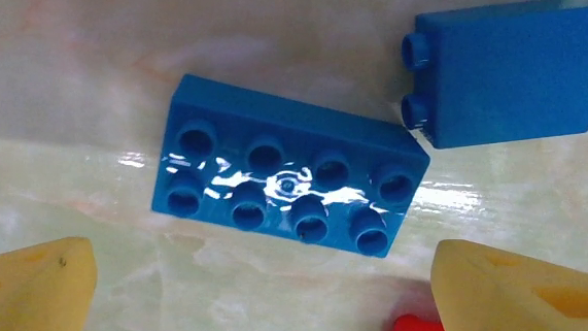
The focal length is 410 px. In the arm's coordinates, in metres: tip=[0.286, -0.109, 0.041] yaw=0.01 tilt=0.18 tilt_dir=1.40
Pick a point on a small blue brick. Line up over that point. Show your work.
Small blue brick: pixel (254, 161)
Where the gripper would land: (262, 220)
Error right in the image ~ -0.002 m
Error up in the image ~ 0.016 m
Image right, in the arm's axes = (cos(yaw), sin(yaw)) = (cos(0.01), sin(0.01)) = (1.000, 0.010)
Image up, in the arm's axes = (-sin(yaw), cos(yaw)) = (-0.010, 1.000)
Move = error right * image right + error up * image up = -0.002 * (1.000, 0.010) + 0.016 * (-0.010, 1.000) = (-0.002, 0.016) m
New position = tip + move = (0.286, -0.109) + (-0.002, 0.016) = (0.284, -0.093) m
Distance to move = sqrt((-0.002)**2 + 0.016**2) = 0.016 m
Lined up to begin with (within 0.02 m)? 0.016 < 0.02, so yes
